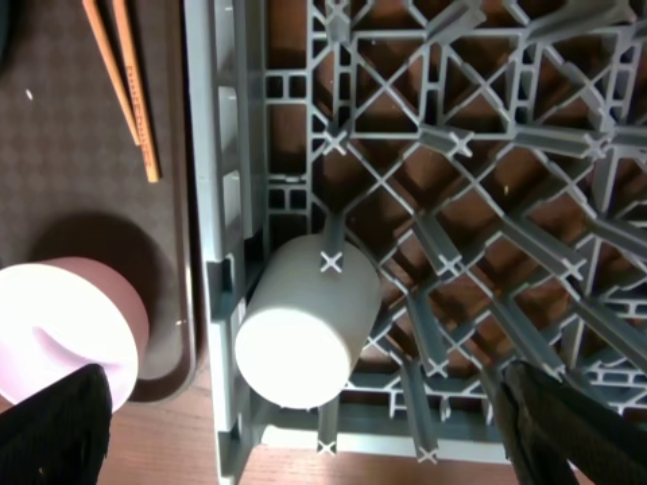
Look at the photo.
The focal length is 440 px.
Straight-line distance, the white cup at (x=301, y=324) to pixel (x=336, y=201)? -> 10 centimetres.
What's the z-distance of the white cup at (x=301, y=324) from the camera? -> 21 centimetres.
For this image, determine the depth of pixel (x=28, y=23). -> 26 centimetres.
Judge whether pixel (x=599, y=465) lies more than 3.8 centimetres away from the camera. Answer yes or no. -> Yes.
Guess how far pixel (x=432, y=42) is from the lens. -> 24 centimetres.
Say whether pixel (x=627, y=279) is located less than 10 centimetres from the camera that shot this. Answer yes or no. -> No.
